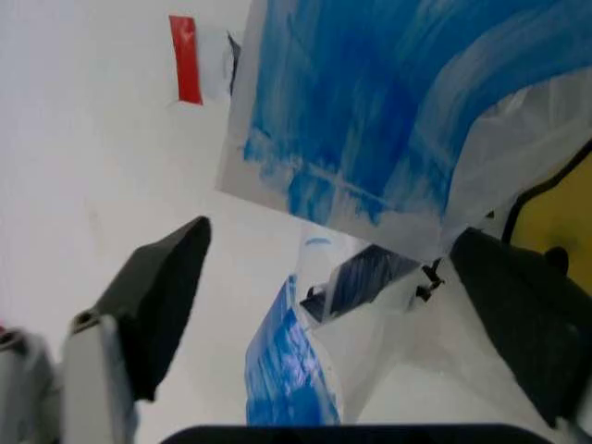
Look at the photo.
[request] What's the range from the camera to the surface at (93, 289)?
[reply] 47.4 centimetres
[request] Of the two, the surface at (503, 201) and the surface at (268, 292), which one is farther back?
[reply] the surface at (268, 292)
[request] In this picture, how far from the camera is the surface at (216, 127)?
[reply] 25.8 centimetres
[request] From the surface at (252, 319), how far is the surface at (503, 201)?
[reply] 25.2 centimetres
